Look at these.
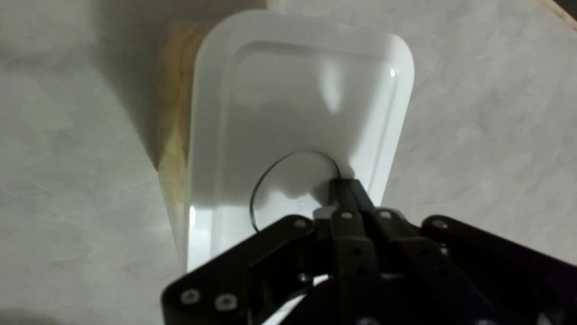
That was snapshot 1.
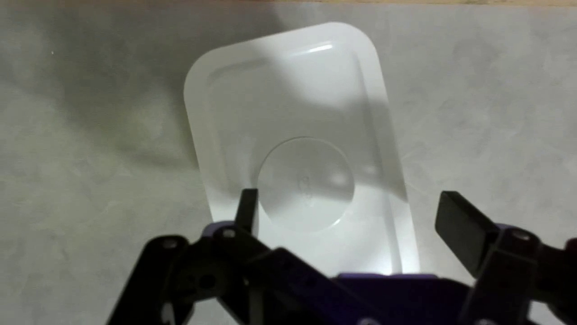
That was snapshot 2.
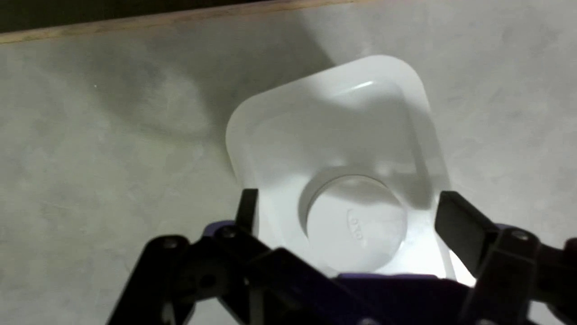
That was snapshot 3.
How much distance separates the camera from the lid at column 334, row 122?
17.2 cm.
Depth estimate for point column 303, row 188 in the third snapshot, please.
18.0 cm.
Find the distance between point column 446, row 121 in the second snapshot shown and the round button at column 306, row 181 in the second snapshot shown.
23.1 cm.
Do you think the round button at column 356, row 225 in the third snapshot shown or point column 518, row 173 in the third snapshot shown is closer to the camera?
The round button at column 356, row 225 in the third snapshot shown.
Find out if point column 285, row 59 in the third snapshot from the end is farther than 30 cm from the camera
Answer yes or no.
No.
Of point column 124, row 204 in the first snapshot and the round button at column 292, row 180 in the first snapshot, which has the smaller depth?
The round button at column 292, row 180 in the first snapshot.
